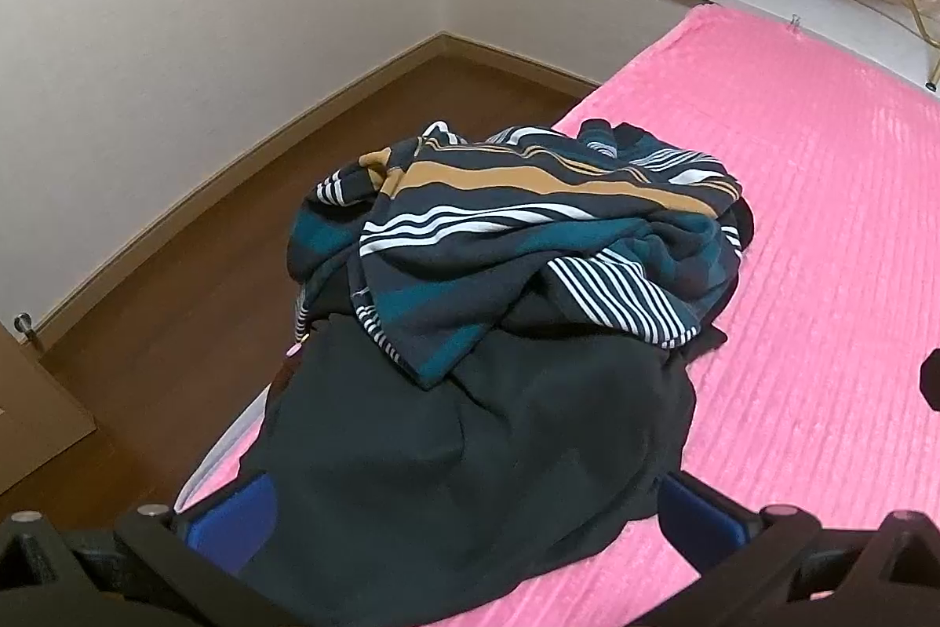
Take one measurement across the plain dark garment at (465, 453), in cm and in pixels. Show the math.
Physical size ≈ 21.1 cm
Opposite edges: (455, 612), (473, 349)
Size in the image = √((473 − 455)² + (612 − 349)²) = 264 px
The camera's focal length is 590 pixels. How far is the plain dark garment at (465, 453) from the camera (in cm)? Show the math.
Depth = focal length × physical size ÷ size in the image = 590 × 21.1 ÷ 264 = 47.2 cm
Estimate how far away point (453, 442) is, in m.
0.451
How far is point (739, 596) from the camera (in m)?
0.072
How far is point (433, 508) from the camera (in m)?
0.448
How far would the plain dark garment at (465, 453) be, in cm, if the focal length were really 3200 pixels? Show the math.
Depth = focal length × physical size ÷ size in the image = 3200 × 21.1 ÷ 264 = 255.8 cm
